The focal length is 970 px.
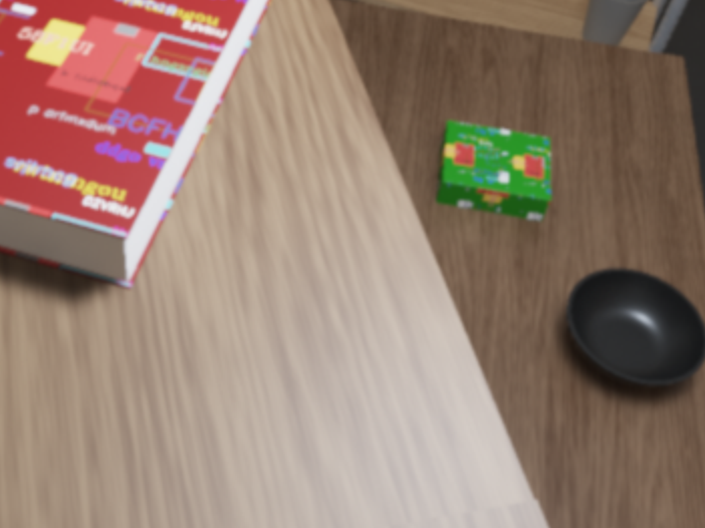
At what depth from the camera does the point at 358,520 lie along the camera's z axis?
0.274 m

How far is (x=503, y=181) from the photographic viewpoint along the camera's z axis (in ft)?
2.560

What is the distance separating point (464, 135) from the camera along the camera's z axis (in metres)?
0.808

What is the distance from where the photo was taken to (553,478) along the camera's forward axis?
2.145 feet

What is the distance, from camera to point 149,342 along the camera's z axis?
30.0cm

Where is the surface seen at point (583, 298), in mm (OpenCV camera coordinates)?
(168, 25, 730)

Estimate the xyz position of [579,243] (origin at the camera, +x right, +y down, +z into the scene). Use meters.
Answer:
(0.178, -0.016, 0.787)

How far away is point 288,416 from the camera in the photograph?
0.291 metres

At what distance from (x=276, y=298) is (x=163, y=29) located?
11.4 cm

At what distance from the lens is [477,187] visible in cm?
77.4

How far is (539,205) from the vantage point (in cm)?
78.2

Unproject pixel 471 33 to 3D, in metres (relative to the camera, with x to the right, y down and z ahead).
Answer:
(0.112, -0.221, 0.938)

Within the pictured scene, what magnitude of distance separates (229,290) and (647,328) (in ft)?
1.621

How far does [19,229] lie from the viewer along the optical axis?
0.304 m
